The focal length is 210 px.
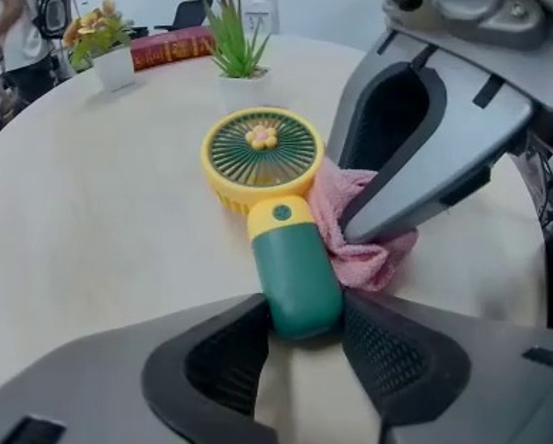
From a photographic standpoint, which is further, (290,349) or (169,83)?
(169,83)

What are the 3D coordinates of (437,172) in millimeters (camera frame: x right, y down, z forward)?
(60, -17, 66)

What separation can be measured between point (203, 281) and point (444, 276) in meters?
0.16

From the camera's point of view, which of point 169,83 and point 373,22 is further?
point 373,22

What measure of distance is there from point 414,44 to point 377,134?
0.05m

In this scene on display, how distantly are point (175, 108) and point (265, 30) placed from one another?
2392 millimetres

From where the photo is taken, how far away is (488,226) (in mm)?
143

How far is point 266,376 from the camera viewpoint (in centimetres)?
10.2

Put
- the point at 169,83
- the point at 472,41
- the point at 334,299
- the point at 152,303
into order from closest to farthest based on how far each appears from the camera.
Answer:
the point at 472,41
the point at 334,299
the point at 152,303
the point at 169,83

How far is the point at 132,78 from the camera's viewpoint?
31.1cm

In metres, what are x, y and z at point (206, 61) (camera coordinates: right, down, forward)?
(-0.153, -0.322, 0.366)

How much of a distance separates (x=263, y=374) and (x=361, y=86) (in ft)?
0.54

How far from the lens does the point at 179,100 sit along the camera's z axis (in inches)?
10.39

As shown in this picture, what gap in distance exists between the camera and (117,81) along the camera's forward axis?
0.29m

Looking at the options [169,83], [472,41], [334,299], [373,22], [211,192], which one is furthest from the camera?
[373,22]

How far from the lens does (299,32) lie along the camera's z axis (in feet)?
5.93

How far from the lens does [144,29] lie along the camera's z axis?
1.54m

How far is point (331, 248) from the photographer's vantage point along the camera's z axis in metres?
0.11

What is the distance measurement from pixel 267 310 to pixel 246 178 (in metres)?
0.07

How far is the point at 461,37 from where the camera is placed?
0.152ft

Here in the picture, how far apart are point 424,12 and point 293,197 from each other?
0.11 m

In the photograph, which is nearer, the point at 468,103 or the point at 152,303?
the point at 468,103

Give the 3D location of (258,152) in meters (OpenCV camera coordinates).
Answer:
(-0.012, -0.043, 0.131)
